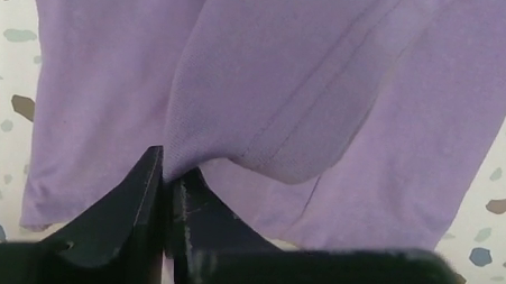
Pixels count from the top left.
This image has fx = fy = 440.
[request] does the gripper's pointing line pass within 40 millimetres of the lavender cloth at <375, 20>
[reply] no
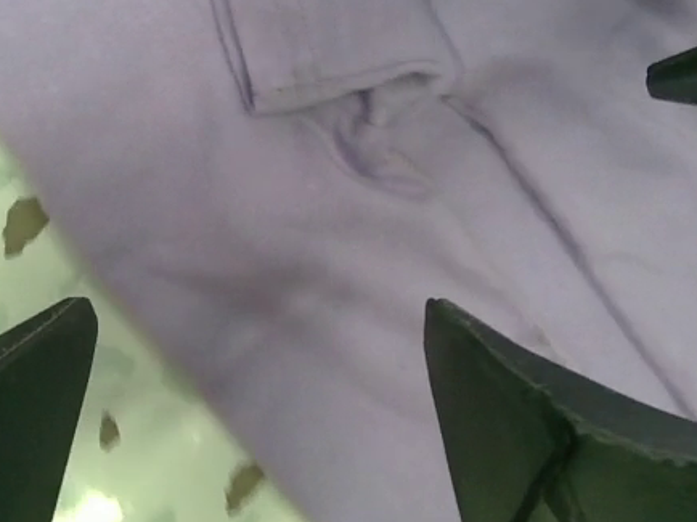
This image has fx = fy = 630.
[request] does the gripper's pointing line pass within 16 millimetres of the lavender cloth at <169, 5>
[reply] no
